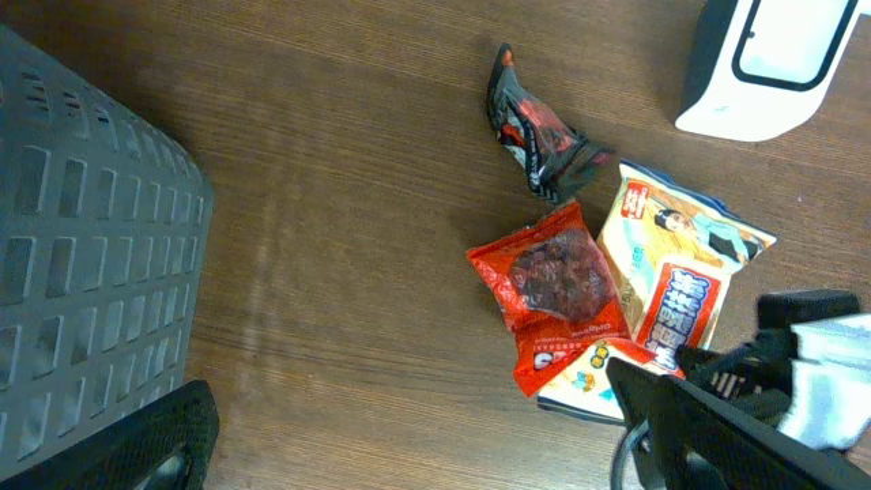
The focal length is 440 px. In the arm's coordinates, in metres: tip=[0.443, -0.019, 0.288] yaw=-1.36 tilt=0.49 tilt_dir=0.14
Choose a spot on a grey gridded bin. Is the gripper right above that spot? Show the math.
Grey gridded bin: at (106, 191)
Going straight down, the gripper lands at: (422, 293)
Error right in the picture ≈ -0.162 m
Error up in the picture ≈ 0.063 m
Picture right, in the arm's axes = (cos(yaw), sin(yaw)) = (cos(-1.36), sin(-1.36)) = (0.209, -0.978)
Picture up, in the arm's axes = (-sin(yaw), cos(yaw)) = (0.978, 0.209)
Move = error right * picture right + error up * picture up = -0.162 * (0.209, -0.978) + 0.063 * (0.978, 0.209) = (0.028, 0.172) m
Goal = tip + move = (0.443, -0.019) + (0.028, 0.172) = (0.471, 0.153) m
Length of the move = sqrt(0.028^2 + 0.172^2) = 0.174 m
Lined up (within 0.02 m)? 0.174 >= 0.02, so no
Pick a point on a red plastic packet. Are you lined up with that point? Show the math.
Red plastic packet: at (542, 267)
Going straight down, the gripper lands at: (422, 293)
Error right in the picture ≈ 0.095 m
Error up in the picture ≈ 0.025 m
Picture right, in the arm's axes = (cos(yaw), sin(yaw)) = (cos(-1.36), sin(-1.36)) = (0.209, -0.978)
Picture up, in the arm's axes = (-sin(yaw), cos(yaw)) = (0.978, 0.209)
Move = error right * picture right + error up * picture up = 0.095 * (0.209, -0.978) + 0.025 * (0.978, 0.209) = (0.044, -0.088) m
Goal = tip + move = (0.443, -0.019) + (0.044, -0.088) = (0.487, -0.107) m
Length of the move = sqrt(0.044^2 + (-0.088)^2) = 0.098 m
Lined up (within 0.02 m)? 0.098 >= 0.02, so no
